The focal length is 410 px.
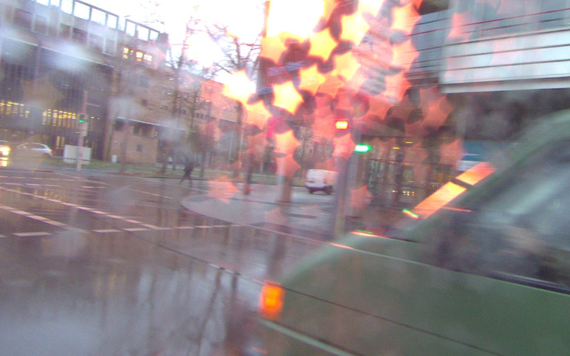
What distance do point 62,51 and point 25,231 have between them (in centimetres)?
5666

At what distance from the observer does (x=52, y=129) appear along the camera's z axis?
54038 mm

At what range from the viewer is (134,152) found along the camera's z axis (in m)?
64.8

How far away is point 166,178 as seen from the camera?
2951 cm

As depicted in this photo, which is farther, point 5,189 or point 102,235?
point 5,189

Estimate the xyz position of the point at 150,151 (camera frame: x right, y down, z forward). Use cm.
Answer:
(-2052, -390, 6654)

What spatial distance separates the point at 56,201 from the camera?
12759 mm

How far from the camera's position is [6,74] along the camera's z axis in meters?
31.2

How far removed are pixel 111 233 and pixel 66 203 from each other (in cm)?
501

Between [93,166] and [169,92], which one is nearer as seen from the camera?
[93,166]

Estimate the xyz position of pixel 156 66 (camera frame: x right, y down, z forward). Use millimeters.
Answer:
(-8975, -7568, 30437)

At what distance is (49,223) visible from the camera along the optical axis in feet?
29.9

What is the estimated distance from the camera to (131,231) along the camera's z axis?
9.25 meters

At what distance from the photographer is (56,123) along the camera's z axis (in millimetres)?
54298

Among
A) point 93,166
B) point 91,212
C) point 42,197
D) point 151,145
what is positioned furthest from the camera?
point 151,145

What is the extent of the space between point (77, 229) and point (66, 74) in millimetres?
53154

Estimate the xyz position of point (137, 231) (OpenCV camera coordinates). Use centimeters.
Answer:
(-311, 111, 920)

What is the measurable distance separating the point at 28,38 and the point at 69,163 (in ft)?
86.2

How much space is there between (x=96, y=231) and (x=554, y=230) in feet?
29.2

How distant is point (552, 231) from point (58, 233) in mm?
8559

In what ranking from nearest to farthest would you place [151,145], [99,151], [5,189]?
[5,189]
[99,151]
[151,145]

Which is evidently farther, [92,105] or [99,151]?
[99,151]

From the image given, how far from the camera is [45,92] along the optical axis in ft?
174
